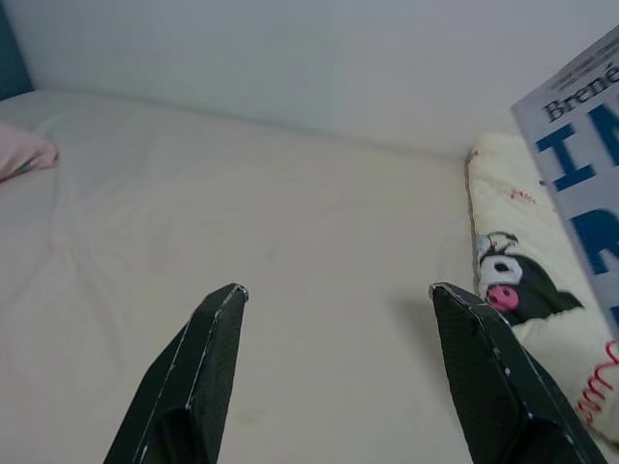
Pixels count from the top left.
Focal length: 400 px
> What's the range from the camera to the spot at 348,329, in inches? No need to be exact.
21 inches
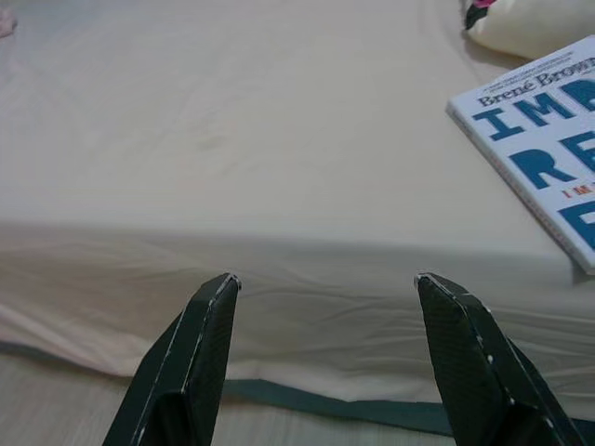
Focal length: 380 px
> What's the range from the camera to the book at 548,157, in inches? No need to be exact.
11 inches
